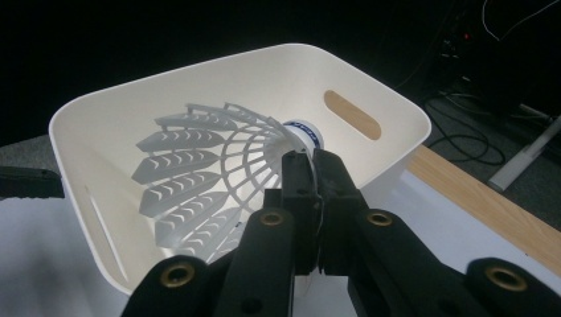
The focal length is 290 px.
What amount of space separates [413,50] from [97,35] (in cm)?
124.7

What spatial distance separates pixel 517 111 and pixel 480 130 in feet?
0.885

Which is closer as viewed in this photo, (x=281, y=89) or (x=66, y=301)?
(x=66, y=301)

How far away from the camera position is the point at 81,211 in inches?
5.85

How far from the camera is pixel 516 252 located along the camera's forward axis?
1.069 ft

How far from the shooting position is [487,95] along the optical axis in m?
1.612

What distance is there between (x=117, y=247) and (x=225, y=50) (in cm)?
117.6

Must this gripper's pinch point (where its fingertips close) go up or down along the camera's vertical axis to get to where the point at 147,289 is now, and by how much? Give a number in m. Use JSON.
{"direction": "down", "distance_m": 0.018}

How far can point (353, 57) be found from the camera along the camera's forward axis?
1.456 m

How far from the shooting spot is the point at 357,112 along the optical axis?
0.518m

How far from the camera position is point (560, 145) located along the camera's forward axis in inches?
58.26

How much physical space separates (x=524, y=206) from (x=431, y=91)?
2.520 ft

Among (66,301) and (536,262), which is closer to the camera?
(66,301)

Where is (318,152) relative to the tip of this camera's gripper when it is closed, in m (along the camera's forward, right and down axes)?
(0.005, 0.007, -0.009)

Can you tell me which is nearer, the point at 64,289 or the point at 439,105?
the point at 64,289

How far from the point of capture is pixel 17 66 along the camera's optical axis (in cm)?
85.2

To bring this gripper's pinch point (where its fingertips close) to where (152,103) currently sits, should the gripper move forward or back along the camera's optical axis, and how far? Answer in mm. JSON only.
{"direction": "forward", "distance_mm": 144}

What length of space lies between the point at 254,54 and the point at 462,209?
0.318 meters

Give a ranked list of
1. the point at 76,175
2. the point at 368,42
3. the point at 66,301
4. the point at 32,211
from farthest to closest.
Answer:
the point at 368,42 → the point at 32,211 → the point at 66,301 → the point at 76,175

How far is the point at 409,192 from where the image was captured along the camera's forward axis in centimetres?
37.6

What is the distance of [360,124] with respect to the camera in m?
0.497

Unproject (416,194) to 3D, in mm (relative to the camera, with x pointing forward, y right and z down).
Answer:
(374, 178, 48)

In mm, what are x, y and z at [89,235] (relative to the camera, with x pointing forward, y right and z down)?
(137, -92, 38)

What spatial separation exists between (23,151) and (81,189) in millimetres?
1117

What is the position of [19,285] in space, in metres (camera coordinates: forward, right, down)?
(0.256, -0.233, 0.115)

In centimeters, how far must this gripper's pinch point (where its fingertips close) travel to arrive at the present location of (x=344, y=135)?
23.1

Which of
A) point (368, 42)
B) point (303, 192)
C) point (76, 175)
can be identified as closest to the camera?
point (303, 192)
